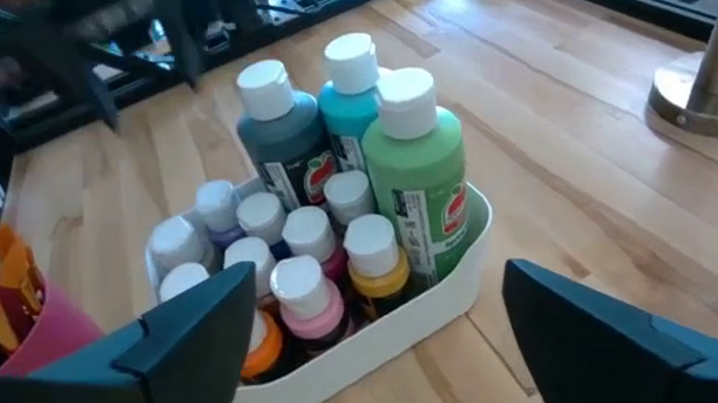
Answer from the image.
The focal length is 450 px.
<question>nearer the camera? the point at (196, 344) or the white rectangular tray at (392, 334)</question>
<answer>the point at (196, 344)</answer>
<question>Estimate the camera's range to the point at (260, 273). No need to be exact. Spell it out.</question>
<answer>twenty-three centimetres</answer>
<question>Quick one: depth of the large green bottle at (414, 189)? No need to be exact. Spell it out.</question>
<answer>twenty-two centimetres</answer>
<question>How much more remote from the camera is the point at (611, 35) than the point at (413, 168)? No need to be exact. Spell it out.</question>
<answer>twenty-eight centimetres</answer>
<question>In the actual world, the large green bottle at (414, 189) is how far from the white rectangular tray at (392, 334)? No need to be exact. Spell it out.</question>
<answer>ten centimetres</answer>
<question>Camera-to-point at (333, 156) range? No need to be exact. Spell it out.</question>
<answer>twenty-eight centimetres</answer>
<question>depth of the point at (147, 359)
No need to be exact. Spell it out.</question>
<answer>six centimetres</answer>
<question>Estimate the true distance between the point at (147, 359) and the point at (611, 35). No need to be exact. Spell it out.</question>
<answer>fifty-six centimetres</answer>
